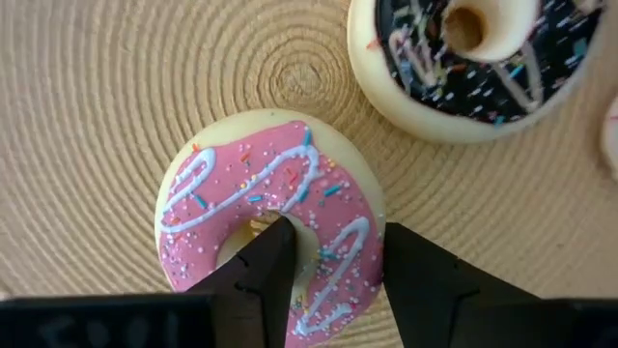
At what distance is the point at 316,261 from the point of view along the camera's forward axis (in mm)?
91

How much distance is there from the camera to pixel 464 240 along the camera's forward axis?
5.51 inches

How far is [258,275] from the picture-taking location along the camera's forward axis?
6.4cm

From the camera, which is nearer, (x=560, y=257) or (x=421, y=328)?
(x=421, y=328)

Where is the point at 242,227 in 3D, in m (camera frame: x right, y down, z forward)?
(-0.022, 0.016, 0.102)

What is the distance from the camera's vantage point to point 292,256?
0.289ft

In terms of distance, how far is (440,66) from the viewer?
101mm

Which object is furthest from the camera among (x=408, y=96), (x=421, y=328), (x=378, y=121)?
(x=378, y=121)

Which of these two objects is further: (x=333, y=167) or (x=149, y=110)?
(x=149, y=110)

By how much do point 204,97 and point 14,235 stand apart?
11.7 cm

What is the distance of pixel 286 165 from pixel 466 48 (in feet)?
0.30

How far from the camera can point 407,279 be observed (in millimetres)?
80

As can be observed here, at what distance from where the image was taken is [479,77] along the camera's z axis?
0.10 meters

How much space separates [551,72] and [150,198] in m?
0.16

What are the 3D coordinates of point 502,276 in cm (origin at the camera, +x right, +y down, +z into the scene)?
(8.8, 4.6, 14.2)

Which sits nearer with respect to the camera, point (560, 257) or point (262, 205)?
point (262, 205)

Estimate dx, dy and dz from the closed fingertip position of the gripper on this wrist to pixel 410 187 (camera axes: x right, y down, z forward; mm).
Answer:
(33, -15, 27)

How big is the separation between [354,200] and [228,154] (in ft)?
0.13

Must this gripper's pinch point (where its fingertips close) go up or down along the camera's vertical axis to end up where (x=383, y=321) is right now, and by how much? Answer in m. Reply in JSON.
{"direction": "down", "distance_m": 0.050}

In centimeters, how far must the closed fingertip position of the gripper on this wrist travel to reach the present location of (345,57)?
7.1

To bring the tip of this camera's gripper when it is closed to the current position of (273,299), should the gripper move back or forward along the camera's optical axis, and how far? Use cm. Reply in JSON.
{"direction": "back", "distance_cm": 4.1}

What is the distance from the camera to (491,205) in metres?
0.14

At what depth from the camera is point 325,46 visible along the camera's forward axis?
0.13 m

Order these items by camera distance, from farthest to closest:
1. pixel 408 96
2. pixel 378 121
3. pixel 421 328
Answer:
pixel 378 121
pixel 408 96
pixel 421 328

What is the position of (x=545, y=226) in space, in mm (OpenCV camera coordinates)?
(103, 22, 137)

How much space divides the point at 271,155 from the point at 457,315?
0.196 feet
